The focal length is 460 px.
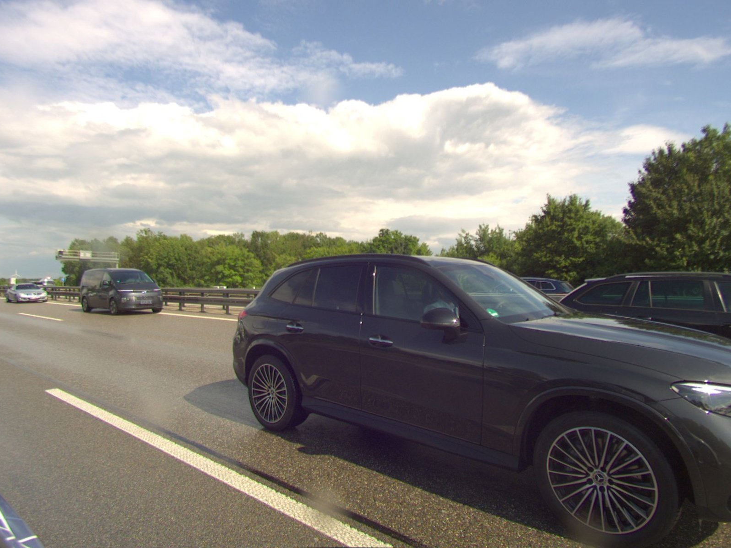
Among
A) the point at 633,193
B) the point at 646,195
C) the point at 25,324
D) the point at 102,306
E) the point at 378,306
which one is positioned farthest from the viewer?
the point at 633,193

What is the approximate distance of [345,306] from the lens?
3.97 meters

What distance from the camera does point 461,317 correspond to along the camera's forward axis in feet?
15.8

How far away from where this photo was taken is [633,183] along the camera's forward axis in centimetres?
3671

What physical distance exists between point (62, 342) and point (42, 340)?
749 millimetres

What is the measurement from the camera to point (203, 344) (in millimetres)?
10115

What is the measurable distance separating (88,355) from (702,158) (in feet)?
125

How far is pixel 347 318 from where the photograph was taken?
153 inches

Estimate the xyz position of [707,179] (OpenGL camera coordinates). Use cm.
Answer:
(2364, 634, -3222)

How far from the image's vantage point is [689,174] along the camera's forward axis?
32.2 m

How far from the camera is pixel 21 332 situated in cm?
1294

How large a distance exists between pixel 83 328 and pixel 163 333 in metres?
3.75

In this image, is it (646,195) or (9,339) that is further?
(646,195)

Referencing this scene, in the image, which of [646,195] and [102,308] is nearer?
[102,308]

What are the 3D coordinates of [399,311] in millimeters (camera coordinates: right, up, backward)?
(335, -370, -4618)

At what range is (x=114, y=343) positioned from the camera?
33.7 feet

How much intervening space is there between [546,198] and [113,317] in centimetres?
3058

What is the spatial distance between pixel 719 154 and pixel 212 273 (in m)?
65.5

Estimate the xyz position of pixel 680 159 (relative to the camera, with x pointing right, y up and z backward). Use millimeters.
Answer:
(22387, 7903, -33053)

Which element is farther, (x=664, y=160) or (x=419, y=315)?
(x=664, y=160)

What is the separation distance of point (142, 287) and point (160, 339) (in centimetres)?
969

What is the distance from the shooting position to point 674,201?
29.5 m

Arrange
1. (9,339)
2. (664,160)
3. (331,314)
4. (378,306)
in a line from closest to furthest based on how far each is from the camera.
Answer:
(331,314) → (378,306) → (9,339) → (664,160)
